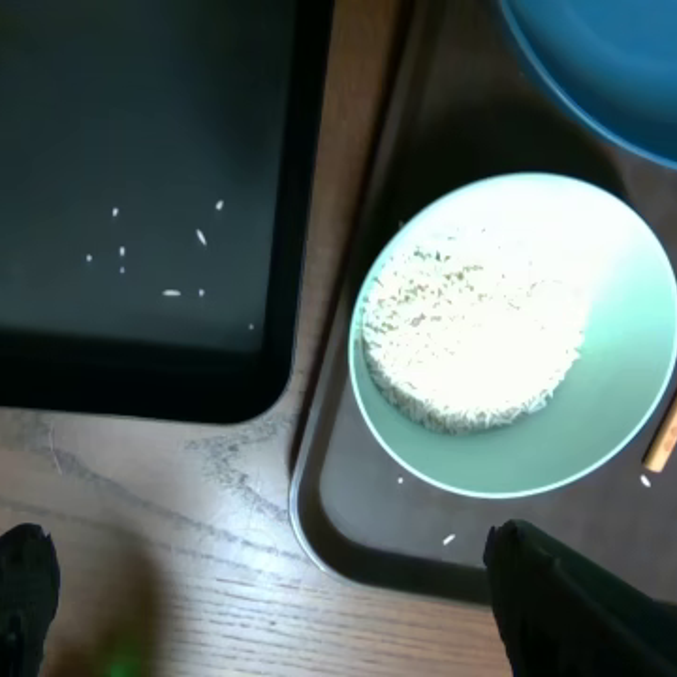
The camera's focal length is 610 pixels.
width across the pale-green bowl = 0.120 metres
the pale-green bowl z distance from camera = 0.247 metres
